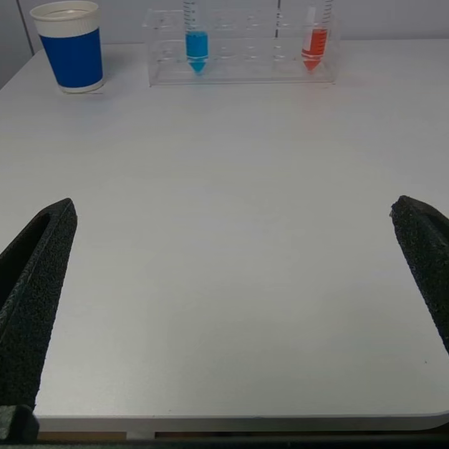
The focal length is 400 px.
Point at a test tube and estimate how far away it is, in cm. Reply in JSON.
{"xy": [196, 33], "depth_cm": 50.1}
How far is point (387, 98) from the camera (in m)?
0.479
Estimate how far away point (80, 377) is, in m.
0.222
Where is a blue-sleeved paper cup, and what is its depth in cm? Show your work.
Pixel: (65, 19)
Edge pixels: (45, 49), (99, 44)
Apparent size = sqrt((99 - 45)^2 + (49 - 44)^2) = 54 px
True size: about 6.3 cm
Distance from the camera = focal length * true size / apparent size = 400 * 6.3 / 54 = 46.7 cm
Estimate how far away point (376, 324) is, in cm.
24.2
